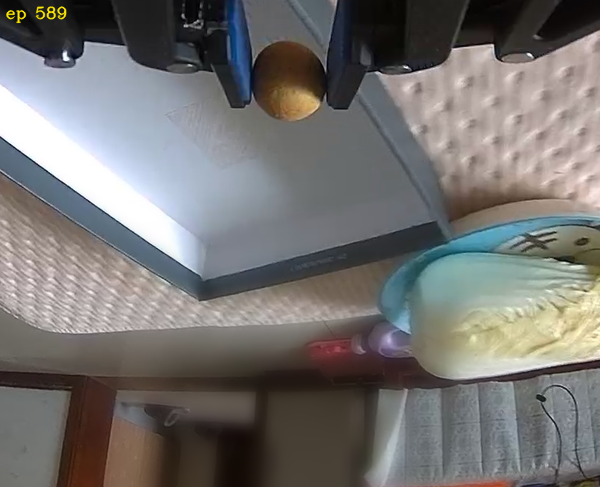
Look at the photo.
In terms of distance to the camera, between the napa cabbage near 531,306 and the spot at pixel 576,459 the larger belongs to the spot at pixel 576,459.
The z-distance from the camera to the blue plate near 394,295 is 390 mm.
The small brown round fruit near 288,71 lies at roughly 139 mm from the camera.
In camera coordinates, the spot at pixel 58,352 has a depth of 2355 mm.
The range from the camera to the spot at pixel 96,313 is 526 mm.
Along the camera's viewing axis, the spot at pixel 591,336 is 337 mm out.
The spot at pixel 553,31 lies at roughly 85 mm from the camera.
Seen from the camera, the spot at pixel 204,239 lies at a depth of 382 mm.
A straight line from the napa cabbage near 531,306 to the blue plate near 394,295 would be 98 mm long.
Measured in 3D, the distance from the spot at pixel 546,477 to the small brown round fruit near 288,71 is 1666 mm.
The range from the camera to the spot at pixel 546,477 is 1434 mm.
